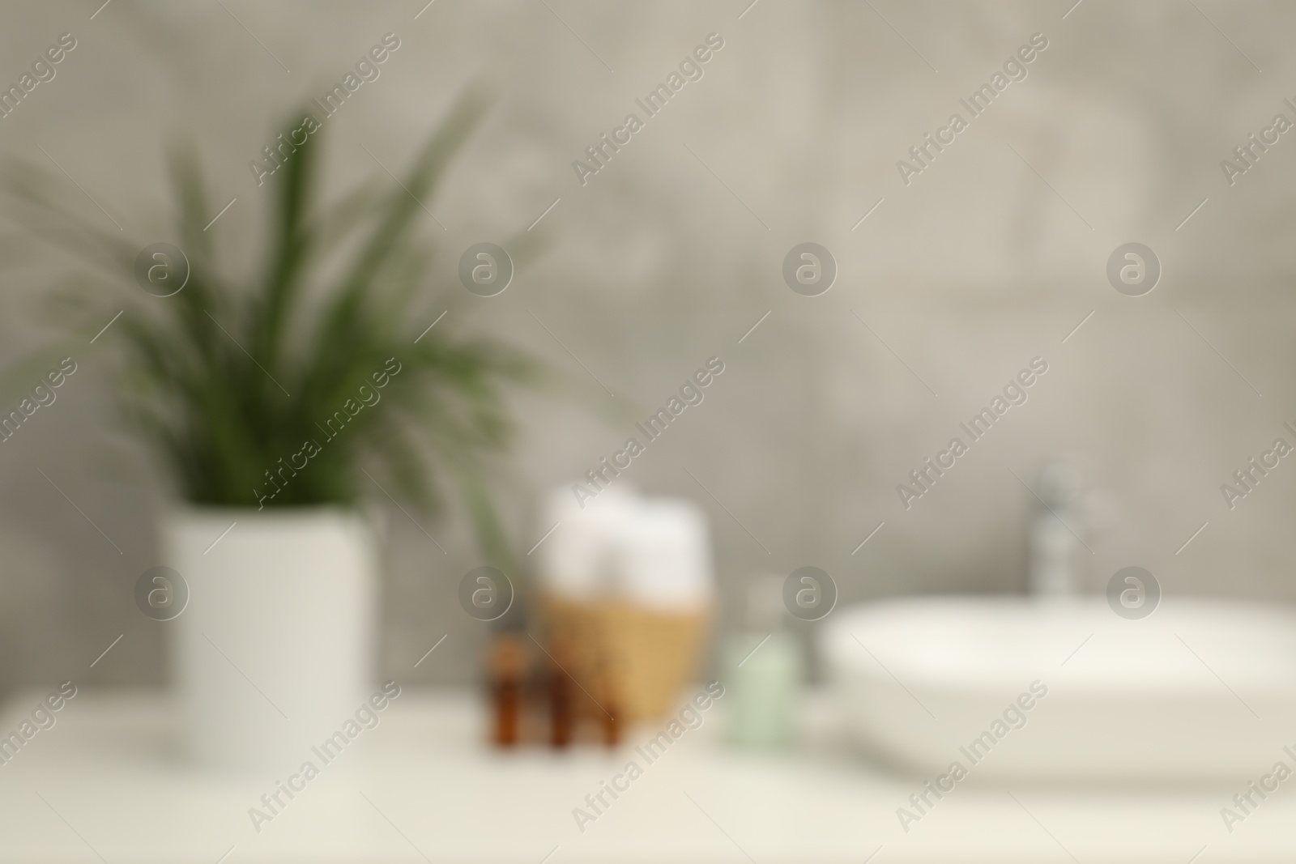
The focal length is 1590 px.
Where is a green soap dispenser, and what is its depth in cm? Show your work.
Location: (762, 670)
Edges: (761, 747), (766, 574)
Apparent size = √((766 − 761)² + (747 − 574)²) = 173 px
Actual size ≈ 14.1 cm
Distance = focal length × actual size / apparent size = 1590 × 14.1 / 173 = 129.6 cm
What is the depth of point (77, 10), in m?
1.39
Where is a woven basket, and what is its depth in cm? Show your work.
Location: (626, 654)
Edges: (548, 632), (695, 673)
Apparent size = √((695 − 548)² + (673 − 632)²) = 153 px
Actual size ≈ 12.6 cm
Distance = focal length × actual size / apparent size = 1590 × 12.6 / 153 = 130.9 cm
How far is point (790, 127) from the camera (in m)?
1.44
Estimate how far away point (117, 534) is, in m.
1.41
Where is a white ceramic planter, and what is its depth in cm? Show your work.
Location: (271, 630)
Edges: (250, 767), (287, 511)
Apparent size = √((287 − 250)² + (767 − 511)²) = 259 px
Actual size ≈ 19.8 cm
Distance = focal length × actual size / apparent size = 1590 × 19.8 / 259 = 121.6 cm
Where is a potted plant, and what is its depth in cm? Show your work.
Location: (292, 436)
Edges: (266, 762), (297, 114)
Apparent size = √((297 − 266)² + (762 − 114)²) = 649 px
Actual size ≈ 50.3 cm
Distance = focal length × actual size / apparent size = 1590 × 50.3 / 649 = 123.2 cm
